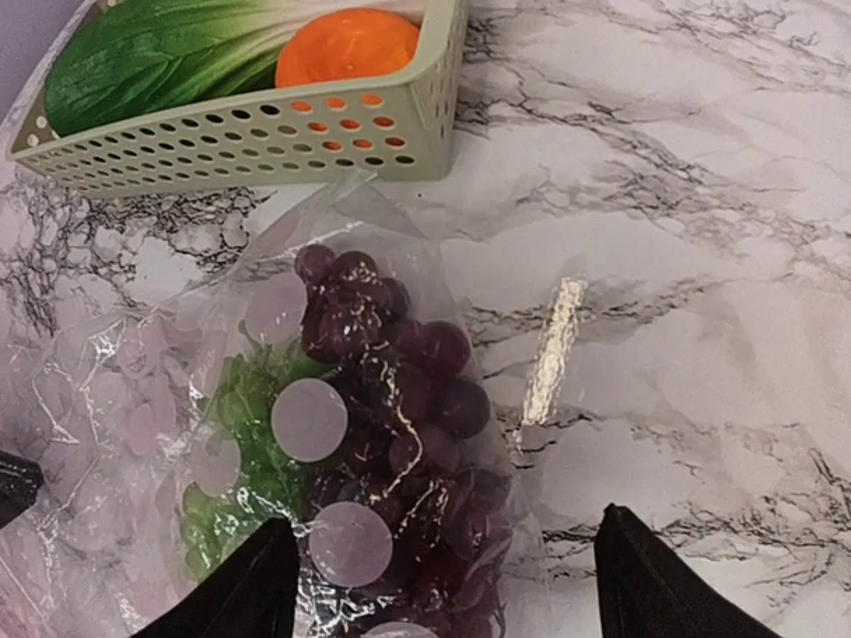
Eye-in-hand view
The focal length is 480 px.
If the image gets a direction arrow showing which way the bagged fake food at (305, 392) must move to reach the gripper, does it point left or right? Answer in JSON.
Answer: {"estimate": "right"}
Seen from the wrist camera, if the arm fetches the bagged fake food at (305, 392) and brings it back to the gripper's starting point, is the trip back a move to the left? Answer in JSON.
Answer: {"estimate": "no"}
